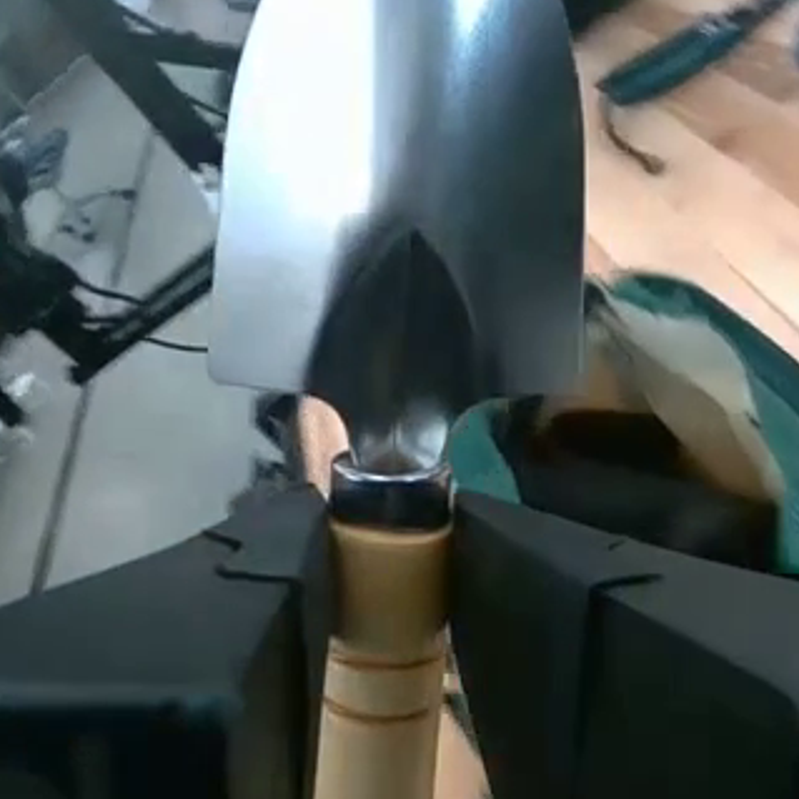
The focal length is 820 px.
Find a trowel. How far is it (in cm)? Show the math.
Location: (399, 171)
Edge pixels: (241, 383), (572, 383)
Size in pixels = 572 − 241 = 331 px
True size ≈ 4.3 cm
Depth = focal length × true size ÷ size in pixels = 820 × 4.3 ÷ 331 = 10.7 cm
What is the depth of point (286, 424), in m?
0.593
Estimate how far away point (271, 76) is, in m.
0.103
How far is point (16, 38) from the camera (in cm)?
469.1
